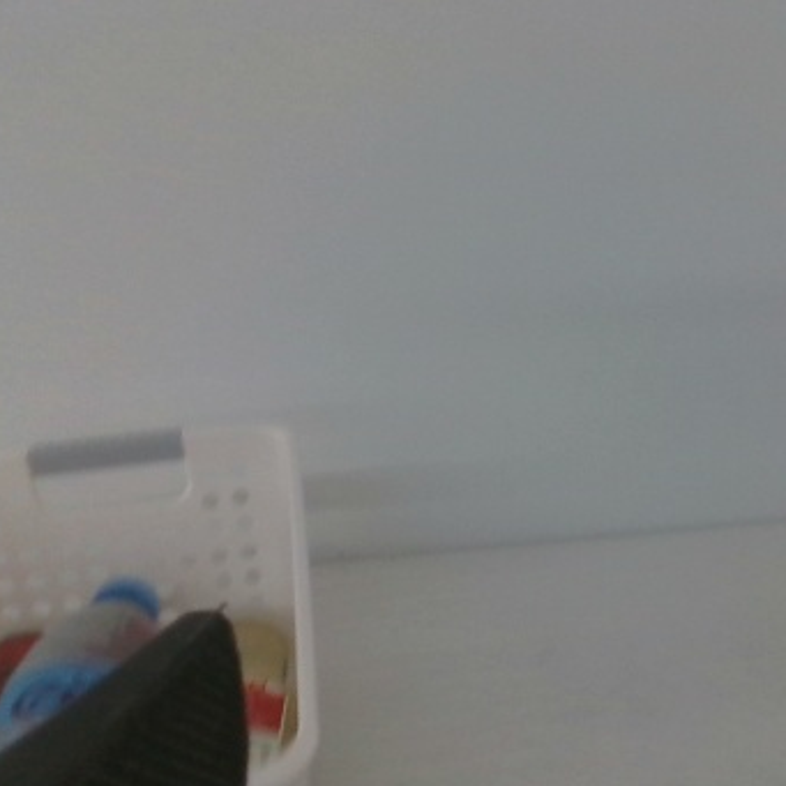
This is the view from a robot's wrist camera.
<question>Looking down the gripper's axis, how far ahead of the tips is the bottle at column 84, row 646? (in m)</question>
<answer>Around 0.306 m.</answer>
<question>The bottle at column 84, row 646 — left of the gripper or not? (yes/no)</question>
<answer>Yes.</answer>
